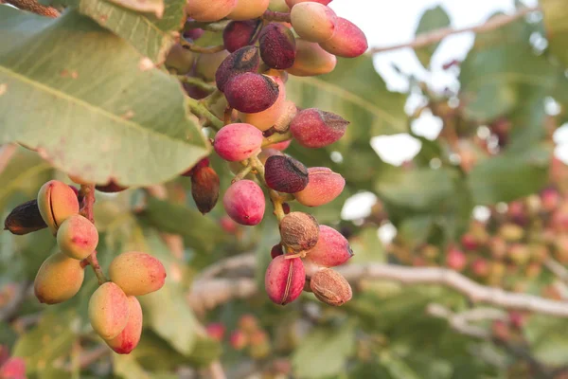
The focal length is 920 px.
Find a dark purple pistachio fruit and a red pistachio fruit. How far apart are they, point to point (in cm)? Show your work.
Dark purple pistachio fruit: at (317, 128), depth ≈ 32.5 cm
Red pistachio fruit: at (346, 40), depth ≈ 33.4 cm
Difference across the image ≈ 3.4 cm
Depth difference = 33.4 - 32.5 = 0.9 cm
Distance = sqrt(difference across the image^2 + depth difference^2) = sqrt(3.4^2 + 0.9^2) = 3.5 cm
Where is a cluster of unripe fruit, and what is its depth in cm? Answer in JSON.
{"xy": [74, 261], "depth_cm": 31.7}
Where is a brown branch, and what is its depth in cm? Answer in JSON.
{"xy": [452, 31], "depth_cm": 66.4}
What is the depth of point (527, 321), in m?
0.80
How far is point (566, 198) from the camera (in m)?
0.82
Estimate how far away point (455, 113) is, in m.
0.80
